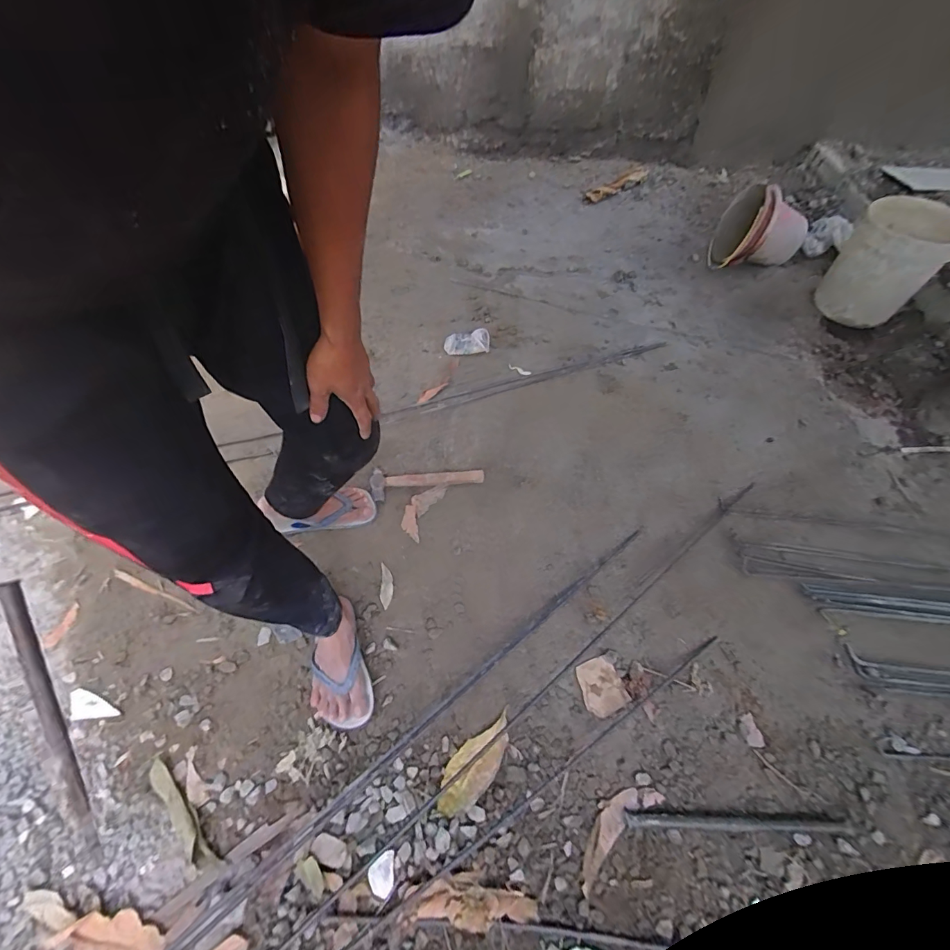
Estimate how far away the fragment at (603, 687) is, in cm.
90.3
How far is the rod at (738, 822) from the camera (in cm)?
76.7
